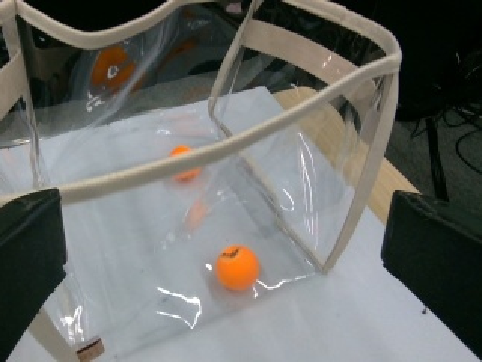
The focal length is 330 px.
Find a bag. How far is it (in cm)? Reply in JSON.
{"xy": [199, 116], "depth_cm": 45.5}
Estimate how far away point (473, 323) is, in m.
0.067
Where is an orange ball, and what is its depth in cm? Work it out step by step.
Location: (237, 263)
Opposite edges: (221, 283), (252, 253)
Size in the image = √((252 - 221)² + (283 - 253)²) = 43 px
Actual size ≈ 4.0 cm
Distance = focal length × actual size / size in the image = 330 × 4.0 / 43 = 30.7 cm
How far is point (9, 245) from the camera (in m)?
0.063
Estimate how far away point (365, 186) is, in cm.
24.7
